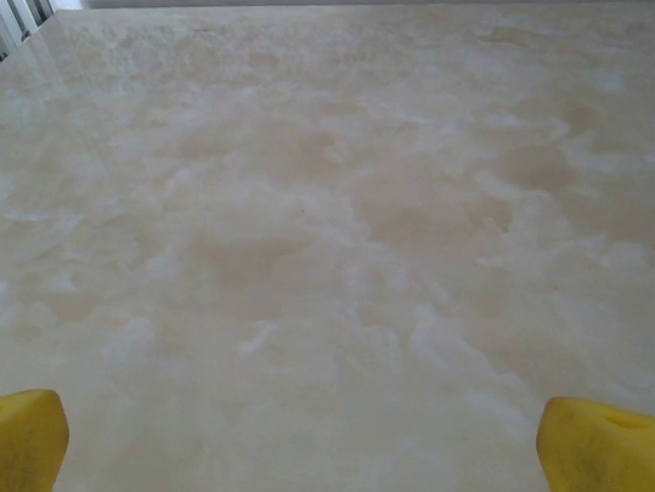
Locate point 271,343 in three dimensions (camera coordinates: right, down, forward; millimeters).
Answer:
(-21, 37, 179)

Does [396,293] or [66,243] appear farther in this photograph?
[66,243]

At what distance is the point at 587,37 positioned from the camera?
33.7 centimetres

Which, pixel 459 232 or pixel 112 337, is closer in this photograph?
pixel 112 337

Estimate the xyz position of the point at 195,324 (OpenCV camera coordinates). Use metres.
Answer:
(-0.052, 0.031, 0.184)

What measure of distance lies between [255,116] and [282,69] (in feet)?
0.19

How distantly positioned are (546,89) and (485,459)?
0.23m

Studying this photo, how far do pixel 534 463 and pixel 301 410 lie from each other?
0.07 m

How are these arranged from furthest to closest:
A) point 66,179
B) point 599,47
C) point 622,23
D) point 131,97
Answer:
point 622,23 → point 599,47 → point 131,97 → point 66,179

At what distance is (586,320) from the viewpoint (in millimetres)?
185

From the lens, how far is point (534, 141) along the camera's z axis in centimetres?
25.9

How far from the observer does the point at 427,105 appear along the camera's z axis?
0.28m

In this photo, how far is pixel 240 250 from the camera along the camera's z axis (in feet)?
0.69

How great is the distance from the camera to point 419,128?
0.884ft

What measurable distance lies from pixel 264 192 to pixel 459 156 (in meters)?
0.10

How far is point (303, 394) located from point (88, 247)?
12.3 cm

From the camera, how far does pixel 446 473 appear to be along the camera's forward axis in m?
0.15

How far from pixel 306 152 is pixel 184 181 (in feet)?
0.22

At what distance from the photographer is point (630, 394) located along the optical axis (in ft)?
0.54

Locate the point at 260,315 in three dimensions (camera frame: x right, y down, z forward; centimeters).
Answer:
(-2.6, 2.7, 18.7)

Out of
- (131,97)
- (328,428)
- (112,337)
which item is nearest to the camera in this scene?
(328,428)

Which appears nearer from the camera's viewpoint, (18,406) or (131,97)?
(18,406)

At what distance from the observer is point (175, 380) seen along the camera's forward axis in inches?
6.64
